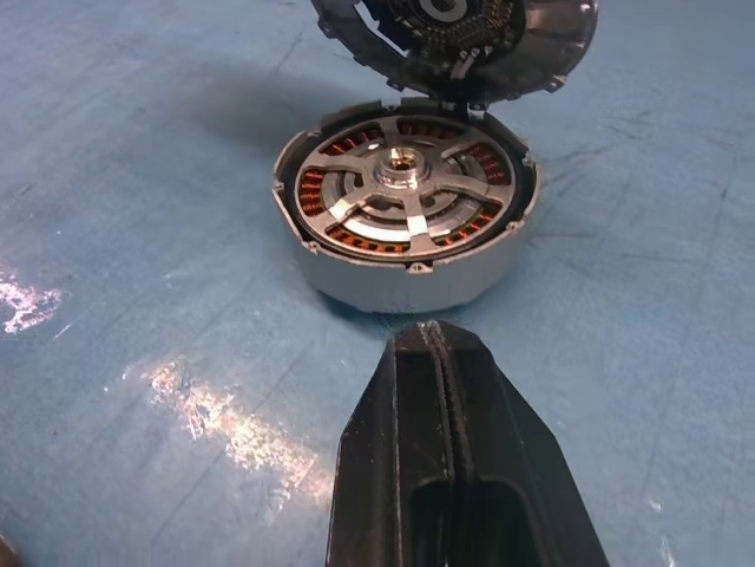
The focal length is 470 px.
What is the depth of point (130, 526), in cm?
13.1
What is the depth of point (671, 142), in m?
0.213
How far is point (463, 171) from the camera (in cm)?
17.0
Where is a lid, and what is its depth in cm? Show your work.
Position in the image: (476, 53)
Edges: (354, 54), (583, 54)
Span in pixels = 583 - 354 = 229 px
Actual span ≈ 8.5 cm
Depth = focal length × actual span / span in pixels = 470 × 8.5 / 229 = 17.4 cm
